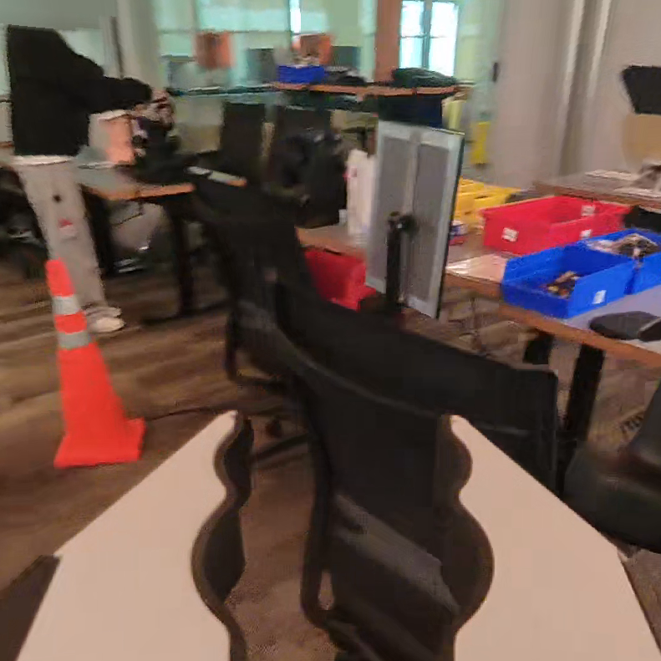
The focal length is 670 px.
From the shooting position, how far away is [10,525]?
2087 millimetres

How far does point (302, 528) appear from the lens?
6.746 feet

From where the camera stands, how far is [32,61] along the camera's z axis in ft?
10.104

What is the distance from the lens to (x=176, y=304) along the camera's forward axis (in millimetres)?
4155

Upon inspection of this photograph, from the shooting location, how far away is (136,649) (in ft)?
0.240

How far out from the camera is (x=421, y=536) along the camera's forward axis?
92.6 centimetres

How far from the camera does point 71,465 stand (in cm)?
242.6

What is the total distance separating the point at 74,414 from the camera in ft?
7.974

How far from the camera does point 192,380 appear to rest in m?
3.137
